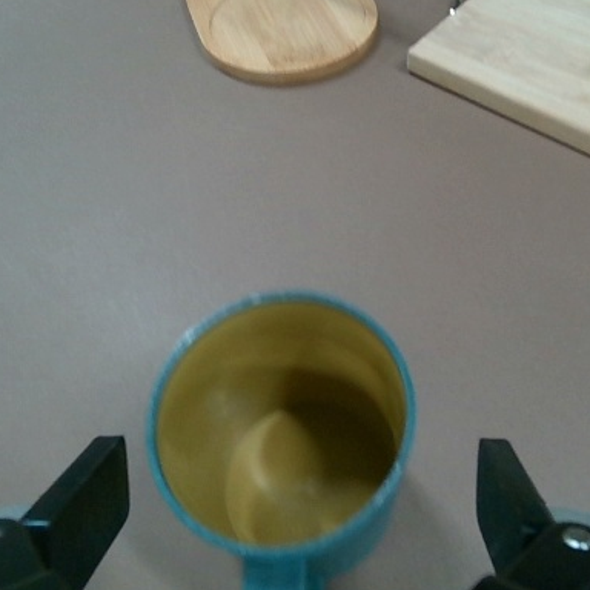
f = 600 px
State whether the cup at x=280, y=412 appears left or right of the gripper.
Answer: Left
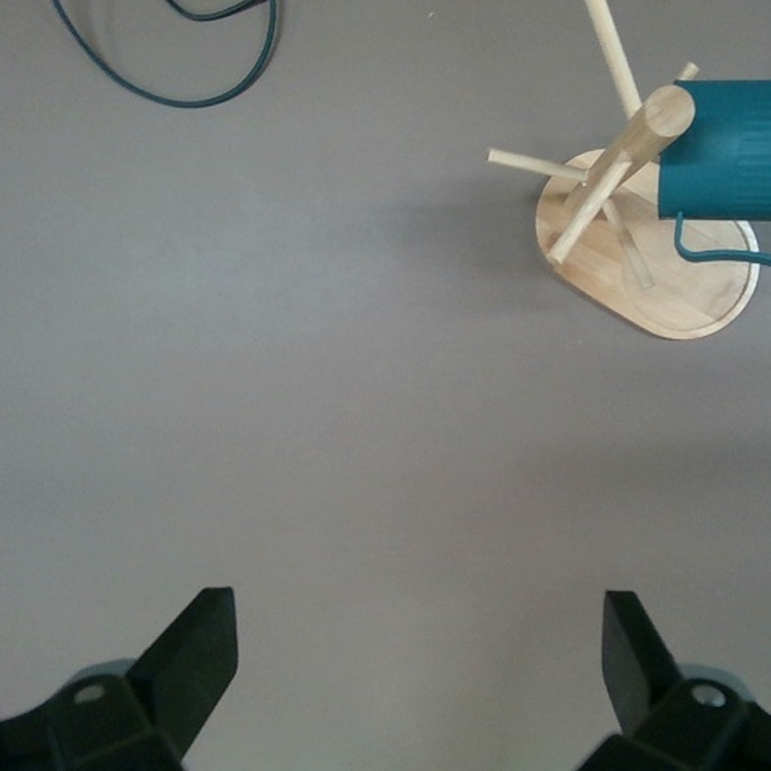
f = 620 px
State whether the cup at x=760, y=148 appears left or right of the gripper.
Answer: Right
